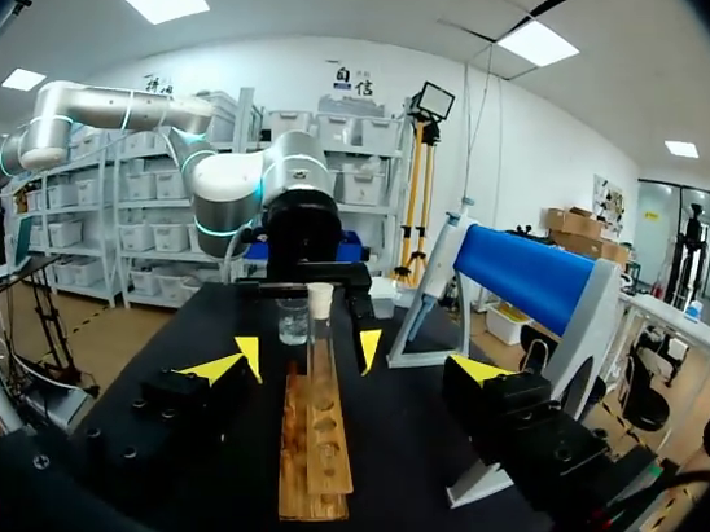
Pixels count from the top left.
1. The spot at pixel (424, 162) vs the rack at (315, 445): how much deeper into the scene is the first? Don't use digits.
Two hundred twelve centimetres
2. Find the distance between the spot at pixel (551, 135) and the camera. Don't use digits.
Two hundred forty-eight centimetres
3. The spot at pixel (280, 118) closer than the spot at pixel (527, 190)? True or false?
True
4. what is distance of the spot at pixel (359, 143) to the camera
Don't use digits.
One hundred eighty-seven centimetres
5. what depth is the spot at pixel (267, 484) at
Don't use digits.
Twenty-one centimetres
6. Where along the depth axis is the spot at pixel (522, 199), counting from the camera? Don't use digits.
Two hundred sixty-five centimetres
